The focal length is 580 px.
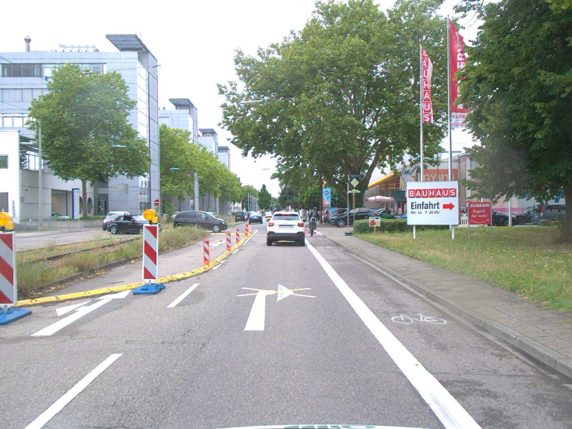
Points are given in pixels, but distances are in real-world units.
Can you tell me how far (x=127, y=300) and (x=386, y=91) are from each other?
42113 mm

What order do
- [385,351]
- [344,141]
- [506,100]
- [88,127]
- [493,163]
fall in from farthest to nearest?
[88,127]
[344,141]
[506,100]
[493,163]
[385,351]

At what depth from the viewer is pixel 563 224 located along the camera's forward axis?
22.9 meters

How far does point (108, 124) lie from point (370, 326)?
229 feet

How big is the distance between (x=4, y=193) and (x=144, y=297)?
199ft

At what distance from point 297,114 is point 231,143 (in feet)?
28.5

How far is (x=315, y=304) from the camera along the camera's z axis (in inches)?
384

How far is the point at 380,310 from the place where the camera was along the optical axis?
9.06 m

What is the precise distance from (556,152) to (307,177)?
38274mm

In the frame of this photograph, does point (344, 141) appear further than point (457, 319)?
Yes

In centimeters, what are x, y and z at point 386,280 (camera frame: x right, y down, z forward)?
(230, 142, 1313)

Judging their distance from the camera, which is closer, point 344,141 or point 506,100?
point 506,100

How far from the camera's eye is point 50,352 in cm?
667

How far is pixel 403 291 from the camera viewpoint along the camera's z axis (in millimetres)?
11196

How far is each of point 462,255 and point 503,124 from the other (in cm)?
660

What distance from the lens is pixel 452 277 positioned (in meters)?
12.4

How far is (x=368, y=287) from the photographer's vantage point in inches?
468

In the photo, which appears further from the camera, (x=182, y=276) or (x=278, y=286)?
(x=182, y=276)

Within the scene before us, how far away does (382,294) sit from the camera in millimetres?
10994

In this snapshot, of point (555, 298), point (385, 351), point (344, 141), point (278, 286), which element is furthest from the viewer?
point (344, 141)

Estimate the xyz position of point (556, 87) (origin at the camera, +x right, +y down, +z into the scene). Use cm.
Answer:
(910, -405, 1917)

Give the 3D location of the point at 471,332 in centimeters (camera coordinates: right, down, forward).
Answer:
(241, 146, 745)

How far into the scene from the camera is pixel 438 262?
591 inches
